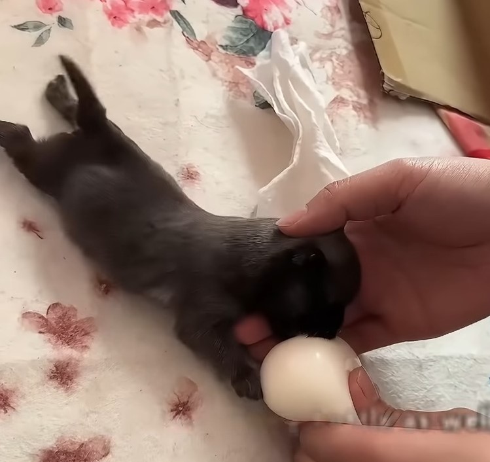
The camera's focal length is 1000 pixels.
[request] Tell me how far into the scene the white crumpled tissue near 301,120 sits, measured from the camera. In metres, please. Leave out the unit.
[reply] 0.487
